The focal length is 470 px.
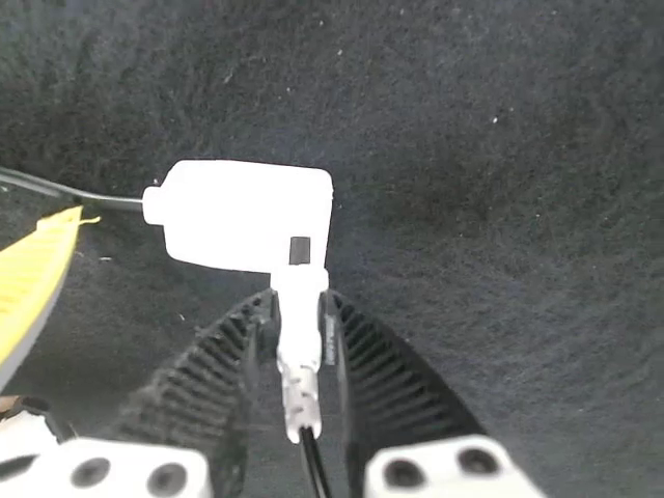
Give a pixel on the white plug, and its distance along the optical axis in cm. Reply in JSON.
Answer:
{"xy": [298, 354], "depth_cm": 12.3}

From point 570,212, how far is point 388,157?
0.06 metres

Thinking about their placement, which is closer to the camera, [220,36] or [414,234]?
[220,36]

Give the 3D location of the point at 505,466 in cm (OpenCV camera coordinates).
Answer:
(2.8, 3.6, 7.5)

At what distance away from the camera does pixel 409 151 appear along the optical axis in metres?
0.14

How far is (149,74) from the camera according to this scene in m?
0.13

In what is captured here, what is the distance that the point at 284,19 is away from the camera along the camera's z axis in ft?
0.40

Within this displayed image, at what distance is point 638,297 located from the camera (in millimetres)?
168

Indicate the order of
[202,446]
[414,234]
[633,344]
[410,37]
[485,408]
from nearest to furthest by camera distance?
[202,446]
[410,37]
[414,234]
[633,344]
[485,408]

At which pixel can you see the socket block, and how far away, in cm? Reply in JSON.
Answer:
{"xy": [244, 217], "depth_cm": 14.0}

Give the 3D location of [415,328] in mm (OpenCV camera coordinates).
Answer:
(34, 33, 181)

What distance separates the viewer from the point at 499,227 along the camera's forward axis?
0.15m

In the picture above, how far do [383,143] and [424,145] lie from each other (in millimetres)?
12

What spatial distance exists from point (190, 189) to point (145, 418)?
2.87 inches

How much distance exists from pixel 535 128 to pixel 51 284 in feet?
0.46

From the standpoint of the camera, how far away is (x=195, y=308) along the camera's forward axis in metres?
0.18

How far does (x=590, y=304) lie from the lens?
171 millimetres

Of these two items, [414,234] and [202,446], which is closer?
[202,446]

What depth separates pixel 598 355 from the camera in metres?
0.18
